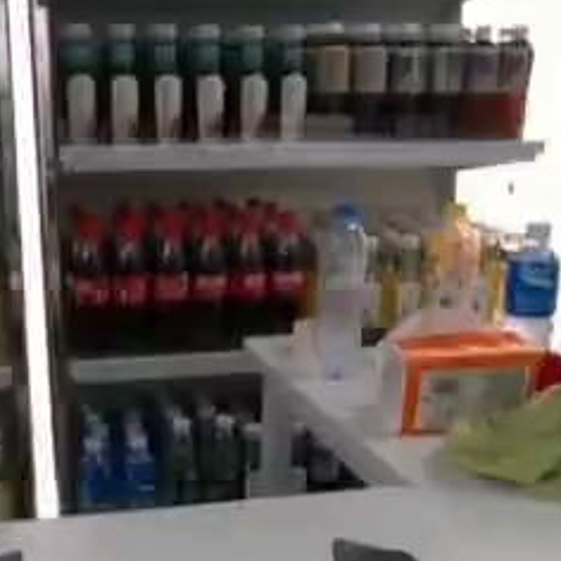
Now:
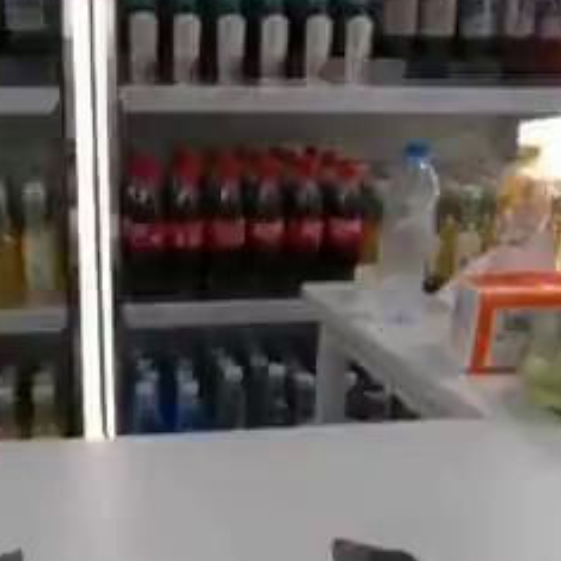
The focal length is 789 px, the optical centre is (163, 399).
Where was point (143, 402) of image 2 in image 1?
[92, 458]
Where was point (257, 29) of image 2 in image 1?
[194, 89]
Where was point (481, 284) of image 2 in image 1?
[407, 347]
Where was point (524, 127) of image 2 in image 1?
[460, 176]
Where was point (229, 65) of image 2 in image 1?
[167, 124]
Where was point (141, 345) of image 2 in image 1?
[89, 400]
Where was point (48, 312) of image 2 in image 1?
out of view
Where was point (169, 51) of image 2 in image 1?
[108, 111]
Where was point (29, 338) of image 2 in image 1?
out of view
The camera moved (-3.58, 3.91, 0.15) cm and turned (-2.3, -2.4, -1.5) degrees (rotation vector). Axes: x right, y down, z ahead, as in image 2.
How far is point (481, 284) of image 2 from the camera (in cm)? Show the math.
Same point in image 1: (407, 347)
Lens distortion: small
Without the rotation = (407, 347) rotated by (2.3, 2.4, 1.5) degrees = (446, 321)
Shift in y = 321 - 284 = 37 px
Pixels from centre = 321 - 399 = -78 px
Depth = (focal length * move down - pixels from centre * move ahead) / shift = (789 * 3.91 - (-78) * 0.15) / 37 = (3084.99 - (-11.7)) / 37 = 3096.69 / 37 = 83.7 cm
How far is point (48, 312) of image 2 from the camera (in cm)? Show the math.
Same point in image 1: out of view, so can't triangulate
Estimated depth ≈ 134.8 cm
